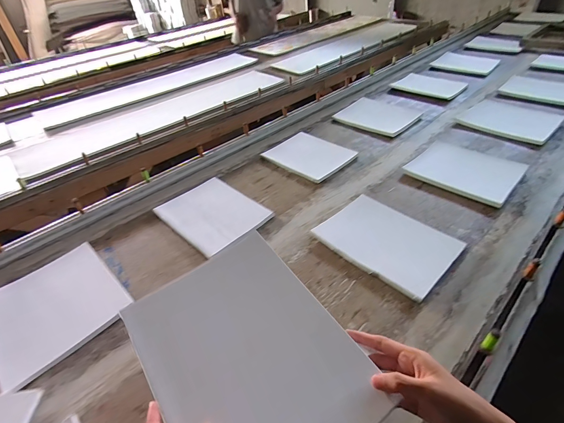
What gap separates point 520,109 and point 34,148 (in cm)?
201.7

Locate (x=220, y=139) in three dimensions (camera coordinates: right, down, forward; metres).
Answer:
(-0.282, -0.330, 1.457)

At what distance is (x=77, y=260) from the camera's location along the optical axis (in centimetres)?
74.0

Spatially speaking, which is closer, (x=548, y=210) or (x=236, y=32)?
(x=548, y=210)

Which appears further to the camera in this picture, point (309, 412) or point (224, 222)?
point (224, 222)

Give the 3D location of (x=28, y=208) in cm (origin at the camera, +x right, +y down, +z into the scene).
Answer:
(-89.3, -1.1, 111.7)

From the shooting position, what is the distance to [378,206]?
0.80m

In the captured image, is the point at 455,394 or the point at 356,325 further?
the point at 356,325

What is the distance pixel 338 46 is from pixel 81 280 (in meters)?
1.83

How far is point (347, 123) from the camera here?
117.8 centimetres

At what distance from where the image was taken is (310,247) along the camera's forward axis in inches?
28.25

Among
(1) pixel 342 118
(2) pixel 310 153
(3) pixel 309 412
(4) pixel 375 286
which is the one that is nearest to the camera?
(3) pixel 309 412

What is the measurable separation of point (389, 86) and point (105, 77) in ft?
6.13

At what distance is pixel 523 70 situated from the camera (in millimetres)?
1403

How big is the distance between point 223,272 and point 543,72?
176.6 centimetres

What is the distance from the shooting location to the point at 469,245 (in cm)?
68.2

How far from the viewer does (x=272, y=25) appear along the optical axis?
255.2cm

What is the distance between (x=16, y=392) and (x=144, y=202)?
499 millimetres

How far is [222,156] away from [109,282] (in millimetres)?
528

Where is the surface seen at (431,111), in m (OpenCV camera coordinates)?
(0.569, -0.384, 1.208)

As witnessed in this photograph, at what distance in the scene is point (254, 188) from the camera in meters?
0.92

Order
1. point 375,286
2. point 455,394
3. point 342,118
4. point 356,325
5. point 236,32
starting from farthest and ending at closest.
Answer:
point 236,32 > point 342,118 > point 375,286 > point 356,325 > point 455,394

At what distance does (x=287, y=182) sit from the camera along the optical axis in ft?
3.04
